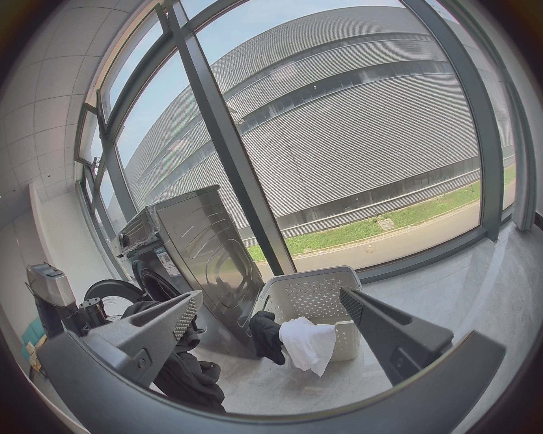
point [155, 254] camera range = 0.36 meters.
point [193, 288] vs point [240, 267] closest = Point [193, 288].
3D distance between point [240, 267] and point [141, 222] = 0.34 meters.
